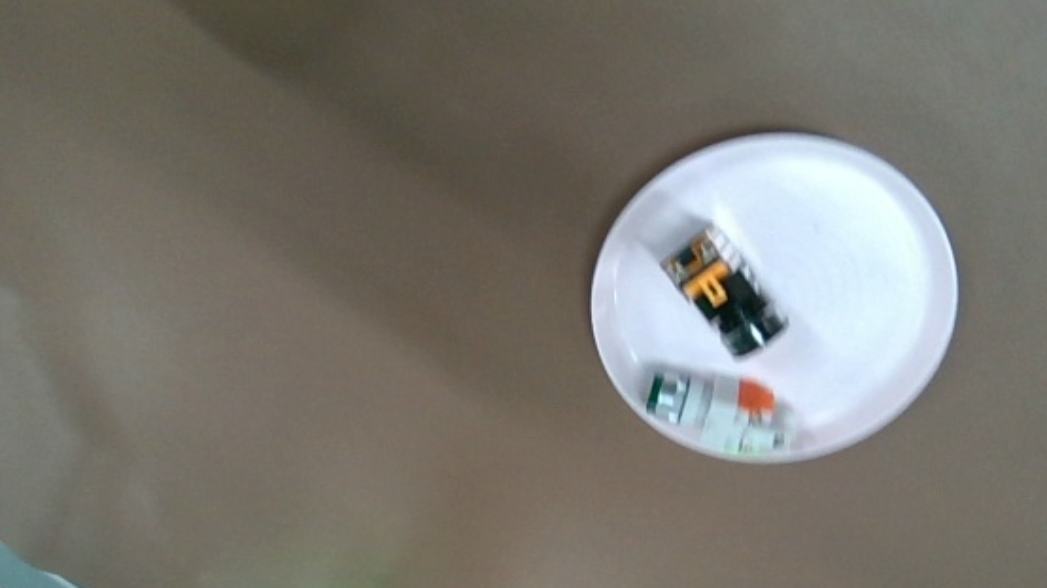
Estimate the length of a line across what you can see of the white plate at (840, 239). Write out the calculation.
True size ≈ 18.4 cm
Edge pixels: (592, 298), (955, 298)
Apparent size = 955 - 592 = 363 px
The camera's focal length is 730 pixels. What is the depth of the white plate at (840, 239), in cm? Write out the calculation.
Distance from the camera = focal length · true size / apparent size = 730 · 18.4 / 363 = 37.0 cm
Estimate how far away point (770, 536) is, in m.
0.47
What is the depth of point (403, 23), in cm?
38.6
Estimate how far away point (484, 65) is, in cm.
38.5
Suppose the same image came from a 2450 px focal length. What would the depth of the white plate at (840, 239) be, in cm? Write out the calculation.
Distance from the camera = focal length · true size / apparent size = 2450 · 18.4 / 363 = 124.2 cm
